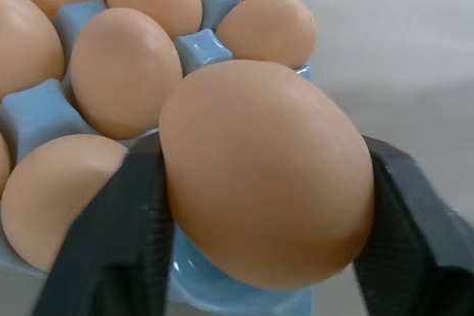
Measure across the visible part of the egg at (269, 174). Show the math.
Actual span ≈ 4.4 cm
Edges: (252, 61), (287, 288)
Span in pixels = √((287 - 252)² + (288 - 61)²) = 230 px
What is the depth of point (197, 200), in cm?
7.3
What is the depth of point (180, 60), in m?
0.162
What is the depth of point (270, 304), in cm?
10.2
